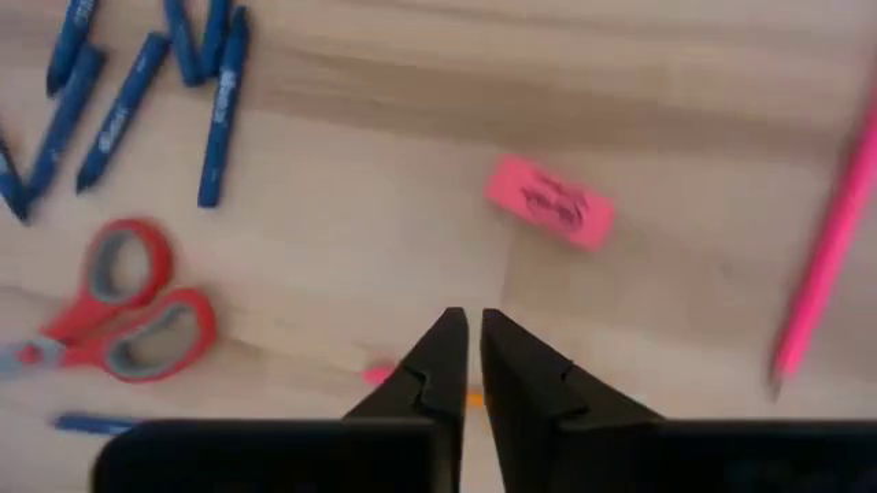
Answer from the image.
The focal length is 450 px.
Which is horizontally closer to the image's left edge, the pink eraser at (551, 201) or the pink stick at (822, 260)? the pink eraser
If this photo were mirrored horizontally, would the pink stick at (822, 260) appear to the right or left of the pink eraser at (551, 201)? left
